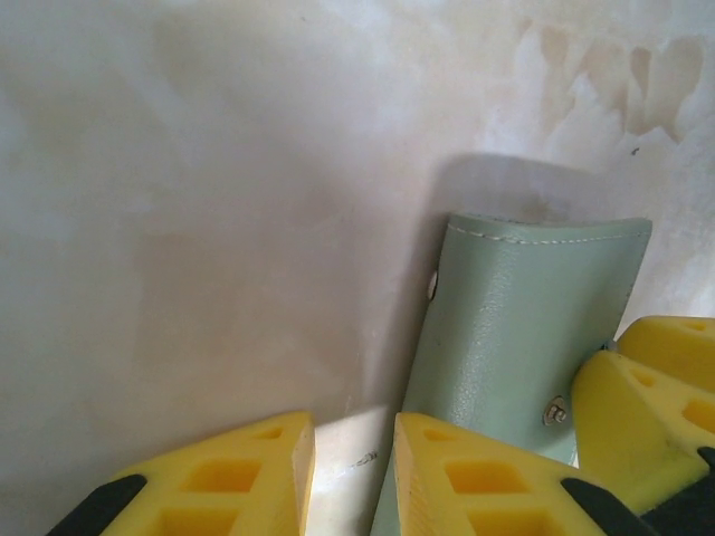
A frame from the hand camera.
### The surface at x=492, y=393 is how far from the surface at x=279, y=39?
7.9 cm.

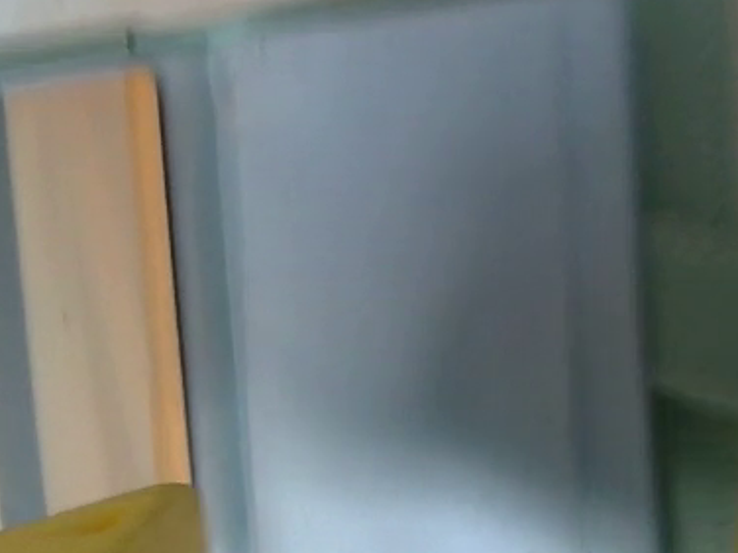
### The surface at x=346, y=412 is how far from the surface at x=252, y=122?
4.6 cm.

